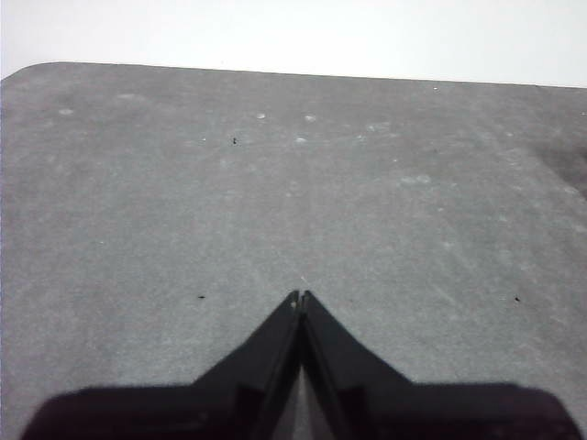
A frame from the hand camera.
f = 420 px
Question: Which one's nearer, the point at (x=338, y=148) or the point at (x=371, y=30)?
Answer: the point at (x=338, y=148)

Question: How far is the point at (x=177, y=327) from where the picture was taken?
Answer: roughly 9.9 inches

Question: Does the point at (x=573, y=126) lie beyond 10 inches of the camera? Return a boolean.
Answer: true

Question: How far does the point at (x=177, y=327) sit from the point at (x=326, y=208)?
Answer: roughly 6.8 inches

